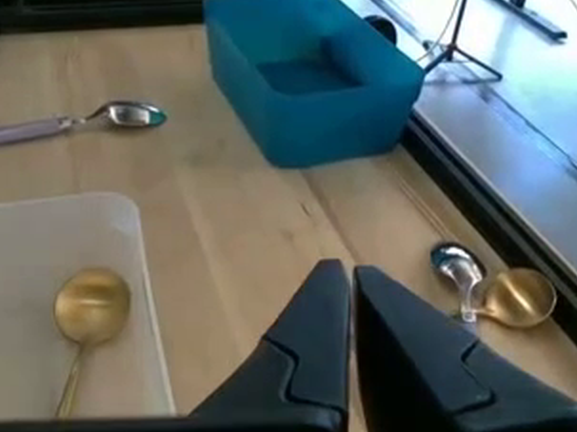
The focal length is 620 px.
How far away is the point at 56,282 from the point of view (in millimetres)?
340

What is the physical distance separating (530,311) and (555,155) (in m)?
1.986

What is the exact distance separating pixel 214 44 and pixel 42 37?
192mm

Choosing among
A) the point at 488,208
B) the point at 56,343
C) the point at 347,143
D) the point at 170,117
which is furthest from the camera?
the point at 170,117

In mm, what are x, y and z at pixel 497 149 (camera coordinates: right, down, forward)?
(744, -237, 2155)

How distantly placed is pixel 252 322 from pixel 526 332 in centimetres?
15.9

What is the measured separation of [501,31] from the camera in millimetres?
2982

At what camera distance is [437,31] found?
114.08 inches

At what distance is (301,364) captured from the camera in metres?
0.069

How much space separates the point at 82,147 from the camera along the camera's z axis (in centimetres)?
46.2

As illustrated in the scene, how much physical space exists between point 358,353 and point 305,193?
1.158 feet

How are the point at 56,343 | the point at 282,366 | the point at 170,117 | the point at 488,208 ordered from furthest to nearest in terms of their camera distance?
the point at 170,117, the point at 488,208, the point at 56,343, the point at 282,366

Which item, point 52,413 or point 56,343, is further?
point 56,343

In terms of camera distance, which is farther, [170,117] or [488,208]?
[170,117]

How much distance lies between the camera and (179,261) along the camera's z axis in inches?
14.98

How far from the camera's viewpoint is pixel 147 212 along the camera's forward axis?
41.2cm

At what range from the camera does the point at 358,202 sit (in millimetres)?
439

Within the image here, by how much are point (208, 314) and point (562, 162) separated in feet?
6.731

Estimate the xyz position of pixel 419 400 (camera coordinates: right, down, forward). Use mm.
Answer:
(14, 20, 68)

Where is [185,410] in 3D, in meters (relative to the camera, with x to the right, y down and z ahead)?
(-0.049, 0.093, 0.305)

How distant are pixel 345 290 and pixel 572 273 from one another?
33.1 cm

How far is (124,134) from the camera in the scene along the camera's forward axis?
48.0 cm

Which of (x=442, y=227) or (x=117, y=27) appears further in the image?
(x=117, y=27)
